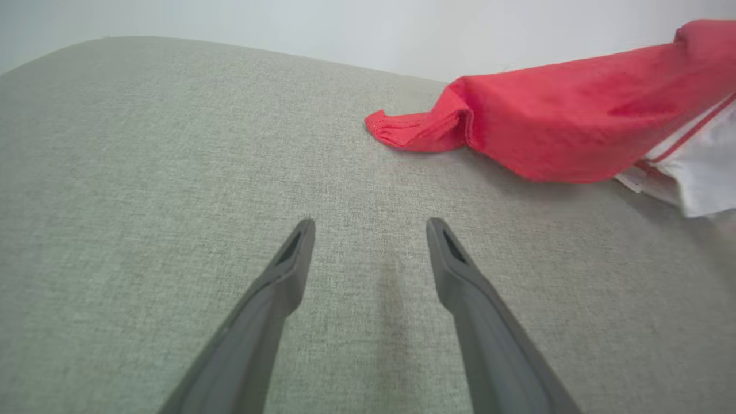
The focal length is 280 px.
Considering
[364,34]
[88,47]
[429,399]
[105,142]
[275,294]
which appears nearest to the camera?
[275,294]

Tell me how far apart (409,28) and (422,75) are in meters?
0.083

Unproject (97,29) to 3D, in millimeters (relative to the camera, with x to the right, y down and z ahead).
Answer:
(-441, -283, 435)

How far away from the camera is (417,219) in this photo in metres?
0.159

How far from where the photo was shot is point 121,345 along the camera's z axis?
0.100m

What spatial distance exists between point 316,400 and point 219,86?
23.2 cm

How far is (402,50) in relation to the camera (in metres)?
0.472

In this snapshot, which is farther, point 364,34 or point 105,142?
point 364,34

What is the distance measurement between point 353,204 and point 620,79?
0.563 ft

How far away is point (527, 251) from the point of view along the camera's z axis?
15.8 cm

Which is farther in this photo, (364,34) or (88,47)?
(364,34)

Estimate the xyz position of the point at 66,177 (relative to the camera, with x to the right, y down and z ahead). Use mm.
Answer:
(-156, -12, 140)

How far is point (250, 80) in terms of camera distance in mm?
245

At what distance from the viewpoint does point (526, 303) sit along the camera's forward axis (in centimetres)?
13.7

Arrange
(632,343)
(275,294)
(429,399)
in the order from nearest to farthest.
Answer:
(275,294) → (429,399) → (632,343)

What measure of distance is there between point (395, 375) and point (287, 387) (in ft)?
0.135

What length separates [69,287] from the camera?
10.8cm

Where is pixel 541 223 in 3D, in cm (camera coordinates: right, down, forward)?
(11.3, 1.5, 17.6)

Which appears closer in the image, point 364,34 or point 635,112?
point 635,112

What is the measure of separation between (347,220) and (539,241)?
0.115 m

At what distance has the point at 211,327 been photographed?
4.27 inches

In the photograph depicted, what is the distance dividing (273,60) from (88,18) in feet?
1.324

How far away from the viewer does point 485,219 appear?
0.552 feet
